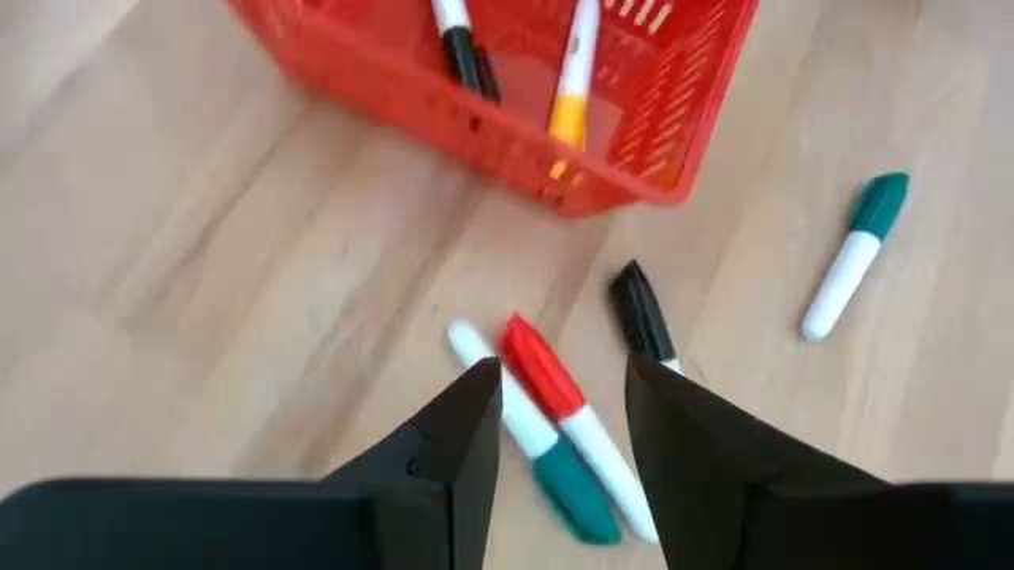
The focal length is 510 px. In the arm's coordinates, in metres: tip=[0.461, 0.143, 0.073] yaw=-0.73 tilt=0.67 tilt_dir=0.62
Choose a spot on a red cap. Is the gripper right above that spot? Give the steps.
Red cap: pixel (544, 368)
Going straight down, the gripper lands at: (507, 396)
Gap right in the picture: about 0.011 m
Gap up in the picture: about 0.010 m
Picture right, in the arm's axes = (cos(yaw), sin(yaw)) = (cos(-0.73), sin(-0.73)) = (0.745, -0.667)
Picture up, in the arm's axes = (-sin(yaw), cos(yaw)) = (0.667, 0.745)
Move = gap right * picture right + gap up * picture up = 0.011 * (0.745, -0.667) + 0.010 * (0.667, 0.745) = (0.015, 0.000) m
New position = tip + move = (0.461, 0.143) + (0.015, 0.000) = (0.476, 0.143) m
Length of the move = sqrt(0.015^2 + 0.000^2) = 0.015 m
Lined up (within 0.02 m)? 0.015 < 0.02, so yes
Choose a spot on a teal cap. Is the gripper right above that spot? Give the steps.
Teal cap: pixel (541, 464)
Going straight down, the gripper lands at: (507, 396)
Gap right in the picture: about 0.011 m
Gap up in the picture: about -0.021 m
Picture right, in the arm's axes = (cos(yaw), sin(yaw)) = (cos(-0.73), sin(-0.73)) = (0.745, -0.667)
Picture up, in the arm's axes = (-sin(yaw), cos(yaw)) = (0.667, 0.745)
Move = gap right * picture right + gap up * picture up = 0.011 * (0.745, -0.667) + (-0.021) * (0.667, 0.745) = (-0.006, -0.023) m
New position = tip + move = (0.461, 0.143) + (-0.006, -0.023) = (0.455, 0.120) m
Length of the move = sqrt((-0.006)^2 + (-0.023)^2) = 0.024 m
Lined up (within 0.02 m)? 0.024 >= 0.02, so no
